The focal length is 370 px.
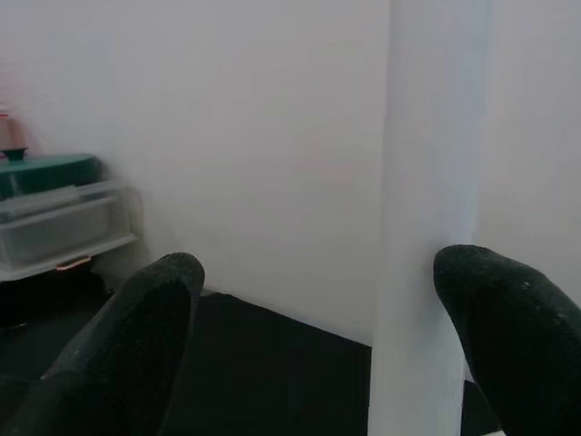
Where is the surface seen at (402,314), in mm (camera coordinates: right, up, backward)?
(31, -27, -104)

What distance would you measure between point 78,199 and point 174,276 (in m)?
0.839

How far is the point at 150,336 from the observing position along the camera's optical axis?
69mm

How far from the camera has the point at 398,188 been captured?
0.341ft

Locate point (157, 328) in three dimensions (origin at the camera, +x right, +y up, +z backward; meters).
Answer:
(-0.026, -0.021, -0.072)

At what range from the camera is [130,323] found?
6.6cm

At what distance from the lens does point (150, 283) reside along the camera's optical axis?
0.248 ft

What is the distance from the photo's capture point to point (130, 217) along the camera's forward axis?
0.851 metres

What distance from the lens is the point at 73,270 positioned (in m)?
0.800

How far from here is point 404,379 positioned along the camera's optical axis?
0.106m

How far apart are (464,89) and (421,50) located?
0.050 ft

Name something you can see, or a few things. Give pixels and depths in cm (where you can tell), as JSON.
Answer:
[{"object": "leg", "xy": [427, 219], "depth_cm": 10.1}, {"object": "white wall", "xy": [237, 136]}, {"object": "clear plastic storage box", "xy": [54, 222]}]

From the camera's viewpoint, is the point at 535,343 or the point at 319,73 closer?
the point at 535,343

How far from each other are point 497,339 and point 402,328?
3.4cm

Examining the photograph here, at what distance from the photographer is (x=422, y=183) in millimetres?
101

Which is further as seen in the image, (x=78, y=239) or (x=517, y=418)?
(x=78, y=239)

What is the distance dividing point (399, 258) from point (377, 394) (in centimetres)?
4.3
